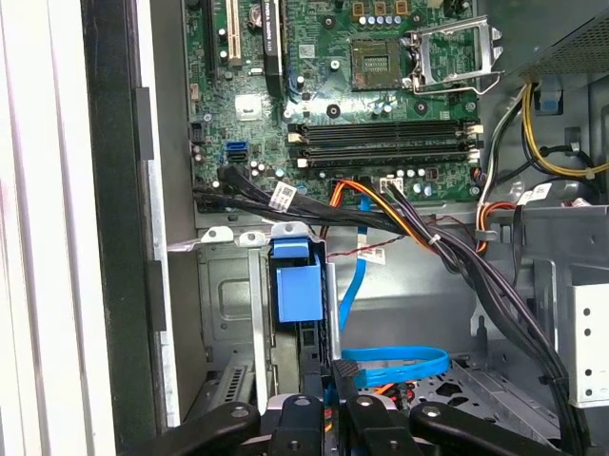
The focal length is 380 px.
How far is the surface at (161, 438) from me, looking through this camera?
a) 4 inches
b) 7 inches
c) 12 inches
a
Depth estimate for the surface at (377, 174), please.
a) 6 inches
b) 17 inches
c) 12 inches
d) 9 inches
c
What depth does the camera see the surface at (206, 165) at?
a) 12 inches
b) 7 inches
a
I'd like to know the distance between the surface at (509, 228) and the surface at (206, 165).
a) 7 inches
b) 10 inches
b
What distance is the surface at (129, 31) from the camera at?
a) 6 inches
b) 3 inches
a
